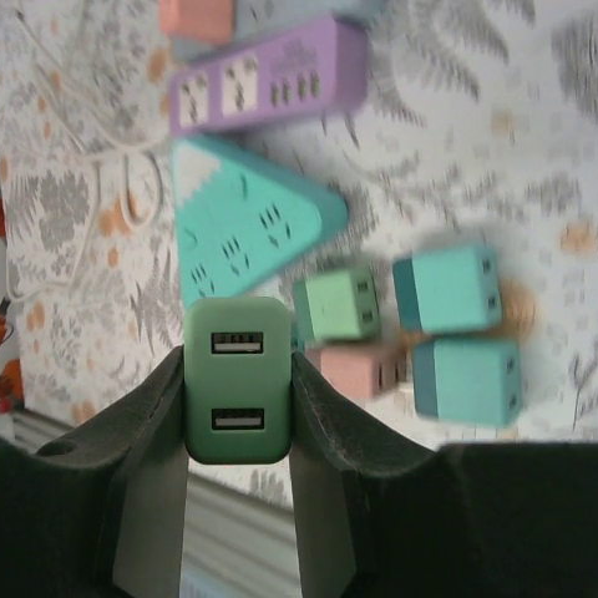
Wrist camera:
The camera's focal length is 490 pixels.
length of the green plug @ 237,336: 3.9 centimeters.
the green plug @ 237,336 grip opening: 2.4 centimeters.
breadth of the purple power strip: 5.1 centimeters.
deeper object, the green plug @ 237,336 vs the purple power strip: The purple power strip.
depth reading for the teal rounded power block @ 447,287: 23.9 centimeters.
